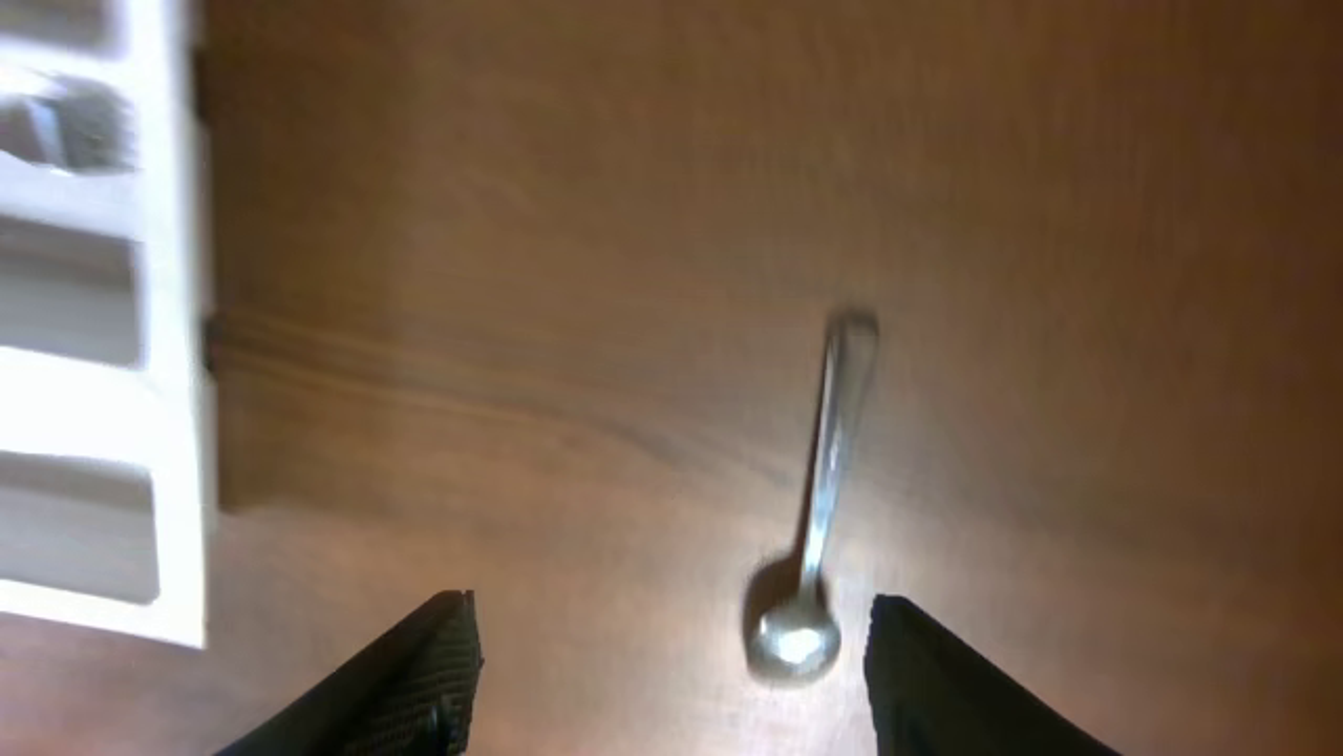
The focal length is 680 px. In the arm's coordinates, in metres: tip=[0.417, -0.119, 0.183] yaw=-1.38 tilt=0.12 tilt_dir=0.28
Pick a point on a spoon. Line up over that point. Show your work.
Spoon: pixel (794, 641)
Going straight down, the gripper lands at: (673, 318)
Gap right in the picture ~ 0.057 m
Gap up in the picture ~ -0.148 m
Picture right, in the arm's axes = (cos(yaw), sin(yaw)) = (cos(-1.38), sin(-1.38)) = (0.190, -0.982)
Picture up, in the arm's axes = (-sin(yaw), cos(yaw)) = (0.982, 0.190)
Move = gap right * picture right + gap up * picture up = 0.057 * (0.190, -0.982) + (-0.148) * (0.982, 0.190) = (-0.135, -0.084) m
Target = tip + move = (0.417, -0.119) + (-0.135, -0.084) = (0.282, -0.203) m
Distance to move = sqrt((-0.135)**2 + (-0.084)**2) = 0.159 m
Lined up to begin with (within 0.02 m)? 0.159 >= 0.02, so no
